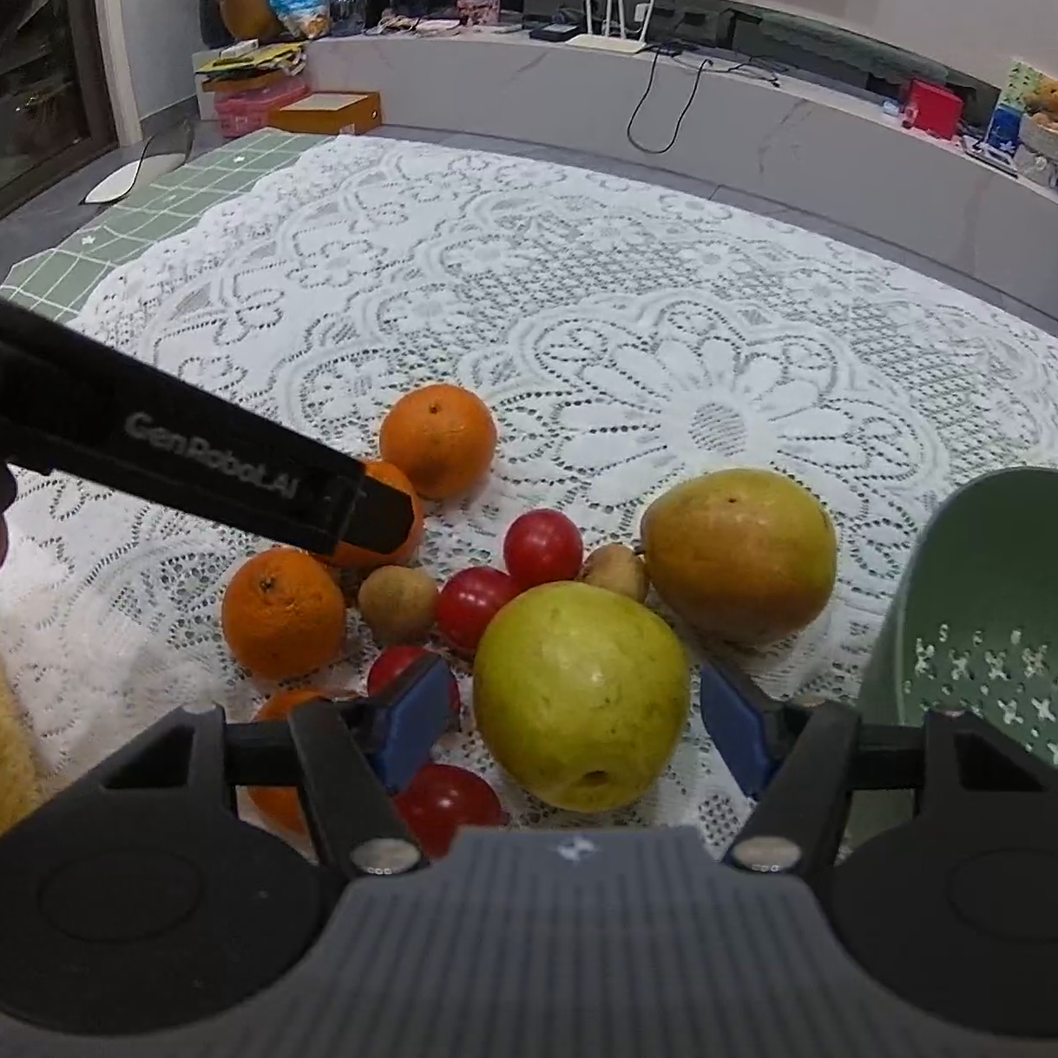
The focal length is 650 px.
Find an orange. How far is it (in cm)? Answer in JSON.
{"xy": [436, 433], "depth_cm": 24.4}
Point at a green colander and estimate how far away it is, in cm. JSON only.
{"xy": [1053, 609], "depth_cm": 21.8}
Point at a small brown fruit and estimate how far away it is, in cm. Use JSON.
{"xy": [397, 601], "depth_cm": 21.2}
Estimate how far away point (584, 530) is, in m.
0.26
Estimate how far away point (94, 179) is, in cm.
163.3
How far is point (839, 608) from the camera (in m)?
0.25
